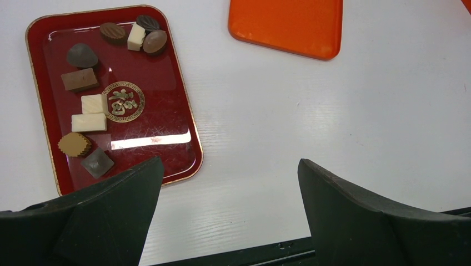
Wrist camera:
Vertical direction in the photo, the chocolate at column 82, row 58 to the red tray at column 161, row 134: down.
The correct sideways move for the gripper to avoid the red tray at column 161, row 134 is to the right.
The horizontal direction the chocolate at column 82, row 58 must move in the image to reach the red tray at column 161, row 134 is right.
